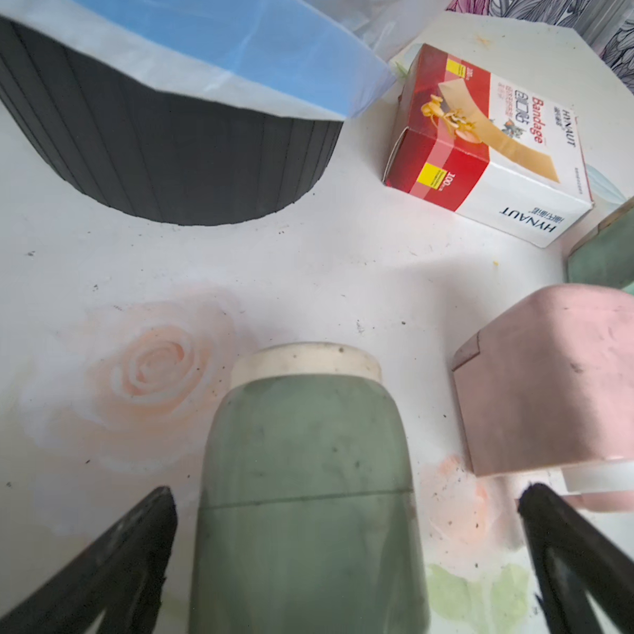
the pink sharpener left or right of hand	right
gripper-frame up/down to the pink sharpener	up 0.6 centimetres
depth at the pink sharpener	12.3 centimetres
